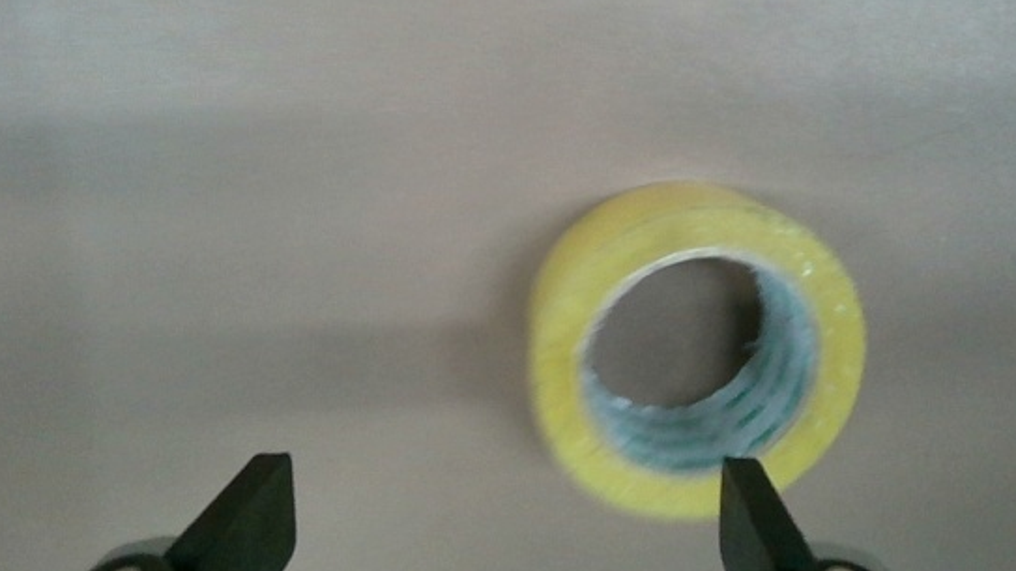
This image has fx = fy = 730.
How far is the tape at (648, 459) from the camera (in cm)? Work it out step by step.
Real size ≈ 10.8 cm
Edges: (530, 350), (863, 350)
Size in pixels = 863 − 530 = 333 px
Depth = focal length × real size ÷ size in pixels = 730 × 10.8 ÷ 333 = 23.7 cm
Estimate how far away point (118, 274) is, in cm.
26.8
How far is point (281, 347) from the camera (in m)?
0.276
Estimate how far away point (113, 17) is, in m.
0.250
